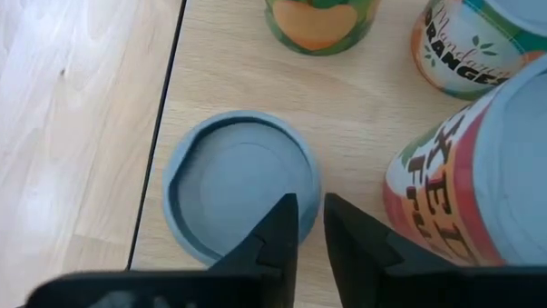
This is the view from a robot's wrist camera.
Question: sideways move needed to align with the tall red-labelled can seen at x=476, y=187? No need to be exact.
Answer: About 3 centimeters to the right, I think.

